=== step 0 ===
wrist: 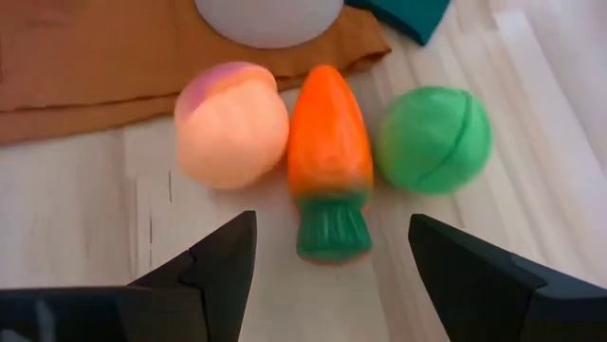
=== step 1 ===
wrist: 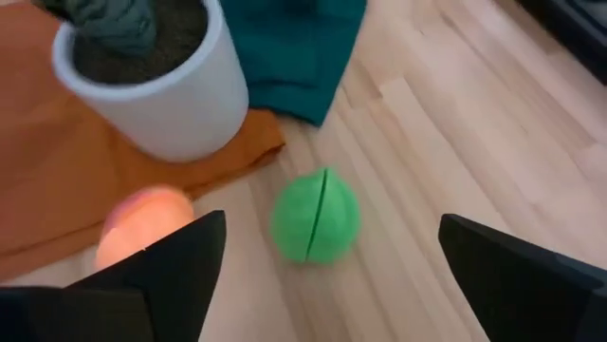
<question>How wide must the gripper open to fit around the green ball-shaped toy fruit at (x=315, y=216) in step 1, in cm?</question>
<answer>5.1</answer>
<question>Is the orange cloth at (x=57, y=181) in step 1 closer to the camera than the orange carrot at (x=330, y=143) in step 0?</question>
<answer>nope</answer>
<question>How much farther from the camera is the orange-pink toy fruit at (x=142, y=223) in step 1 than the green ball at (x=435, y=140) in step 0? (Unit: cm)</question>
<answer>3.0</answer>
